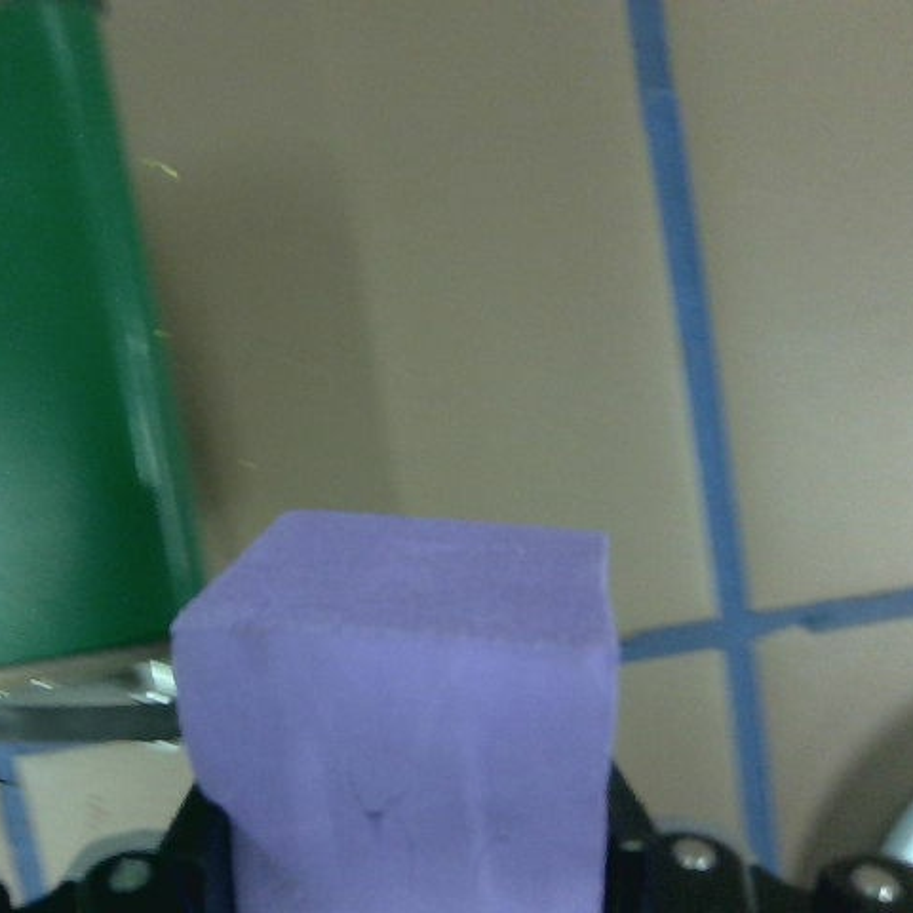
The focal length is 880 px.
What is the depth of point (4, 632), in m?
0.213
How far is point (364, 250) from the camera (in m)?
0.265
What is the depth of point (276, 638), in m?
0.120
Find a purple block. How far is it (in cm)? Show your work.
Position in the image: (404, 716)
Opposite edges: (179, 712), (615, 712)
Size in the image = 615 − 179 = 436 px
True size ≈ 6.0 cm
Distance = focal length × true size / size in the image = 880 × 6.0 / 436 = 12.1 cm
